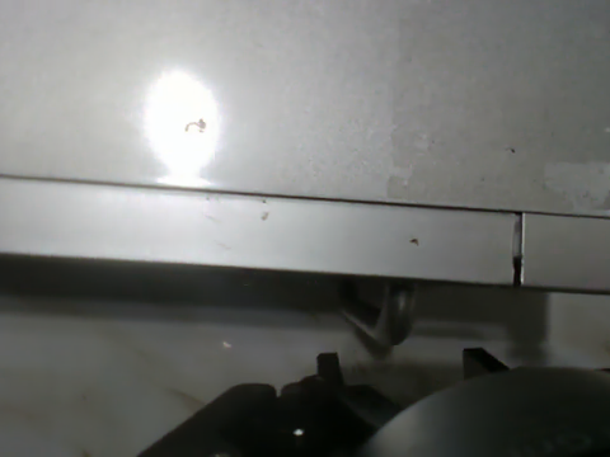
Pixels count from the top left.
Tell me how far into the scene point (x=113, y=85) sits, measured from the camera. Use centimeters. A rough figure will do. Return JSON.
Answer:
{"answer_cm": 18}
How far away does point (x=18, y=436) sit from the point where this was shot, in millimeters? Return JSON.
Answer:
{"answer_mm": 426}
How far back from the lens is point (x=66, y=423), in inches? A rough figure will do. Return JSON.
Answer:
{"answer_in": 17}
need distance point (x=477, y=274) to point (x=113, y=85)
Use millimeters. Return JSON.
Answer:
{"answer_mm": 129}
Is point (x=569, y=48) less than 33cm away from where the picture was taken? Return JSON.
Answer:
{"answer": true}
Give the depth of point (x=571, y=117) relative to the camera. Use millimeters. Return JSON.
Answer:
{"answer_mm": 187}
